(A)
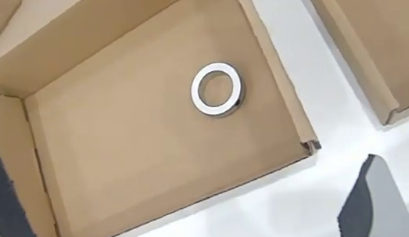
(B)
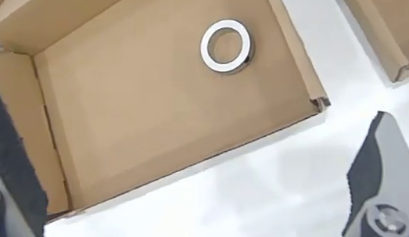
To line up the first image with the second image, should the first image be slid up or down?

Up

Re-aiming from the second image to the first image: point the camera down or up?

Up

